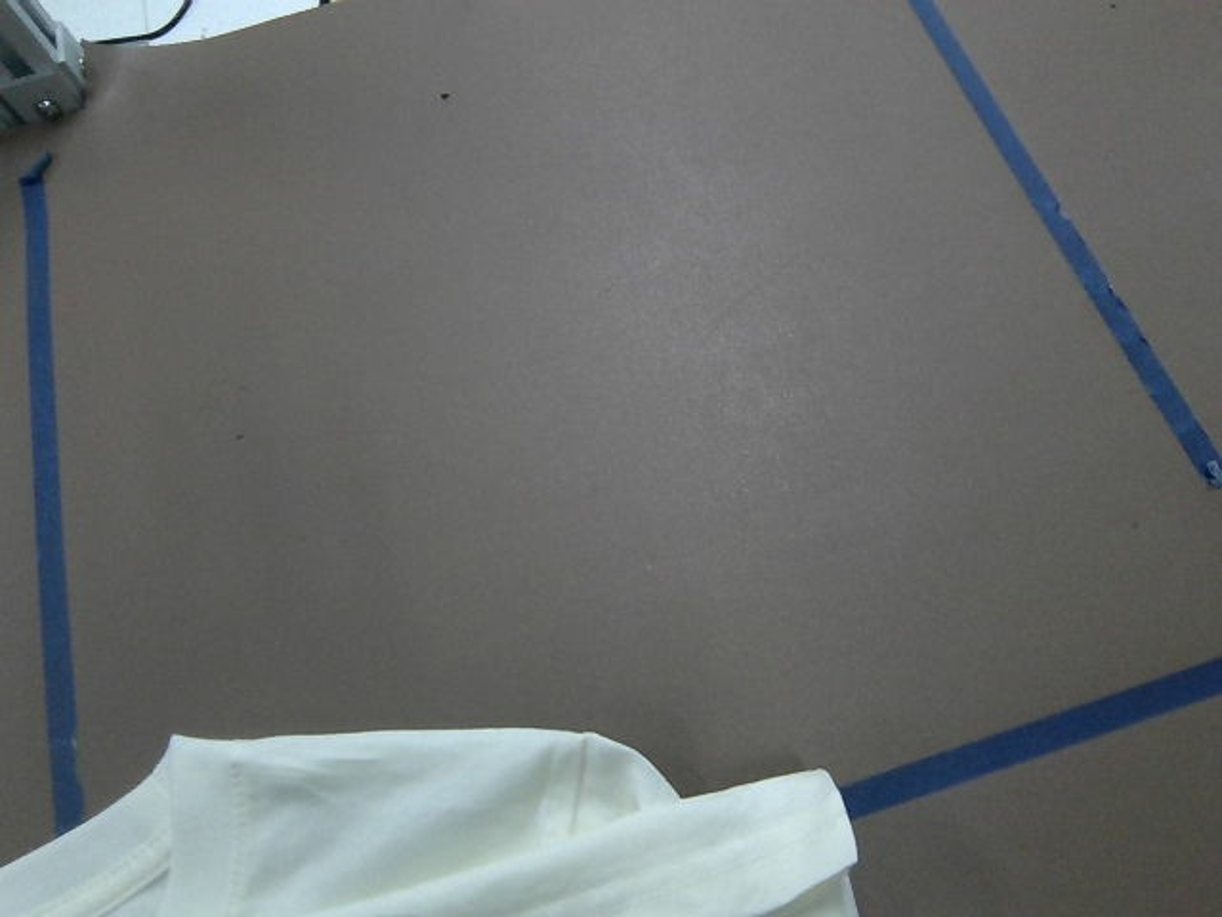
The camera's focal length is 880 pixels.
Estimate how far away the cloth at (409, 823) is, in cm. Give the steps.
True span: about 23.7 cm
Opposite edges: (86, 823), (848, 823)
Span in pixels = 848 - 86 = 762 px
Distance from the camera = focal length * true span / span in pixels = 880 * 23.7 / 762 = 27.4 cm
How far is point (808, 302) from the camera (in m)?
0.336
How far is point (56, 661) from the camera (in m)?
0.304
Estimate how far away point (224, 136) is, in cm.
39.3
